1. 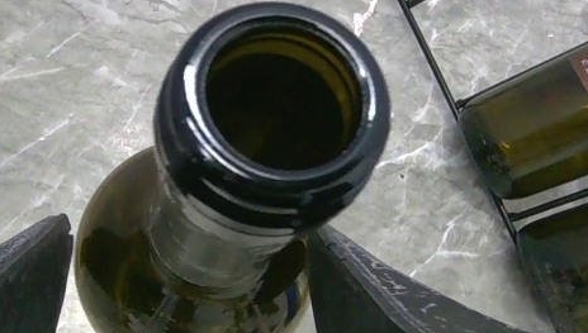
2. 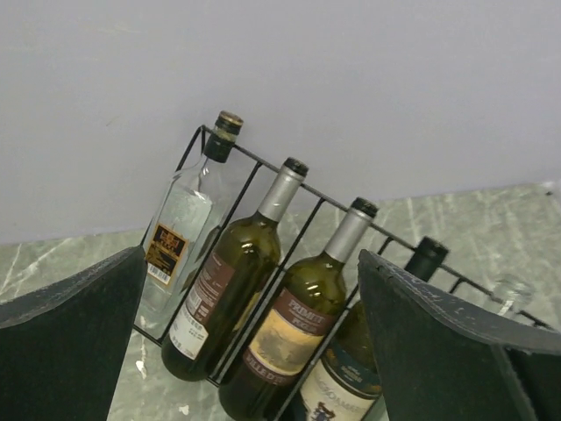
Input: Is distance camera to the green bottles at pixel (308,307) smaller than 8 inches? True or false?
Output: False.
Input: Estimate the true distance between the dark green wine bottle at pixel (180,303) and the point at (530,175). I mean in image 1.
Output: About 11.2 inches.
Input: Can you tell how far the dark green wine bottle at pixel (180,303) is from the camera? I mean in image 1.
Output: About 5.5 inches.
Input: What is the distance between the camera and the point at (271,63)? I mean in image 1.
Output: About 3.9 inches.
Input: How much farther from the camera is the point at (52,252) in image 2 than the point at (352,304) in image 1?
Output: 17.2 inches.
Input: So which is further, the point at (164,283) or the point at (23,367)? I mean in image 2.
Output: The point at (164,283).
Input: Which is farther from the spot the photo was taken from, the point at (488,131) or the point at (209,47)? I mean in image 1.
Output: The point at (488,131).
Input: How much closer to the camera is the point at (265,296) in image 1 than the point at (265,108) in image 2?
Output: 12.4 inches.
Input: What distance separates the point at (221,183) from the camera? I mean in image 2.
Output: About 17.6 inches.
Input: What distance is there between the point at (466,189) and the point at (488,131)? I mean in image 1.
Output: About 2.2 inches.
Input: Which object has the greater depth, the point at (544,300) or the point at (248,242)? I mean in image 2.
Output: The point at (544,300).
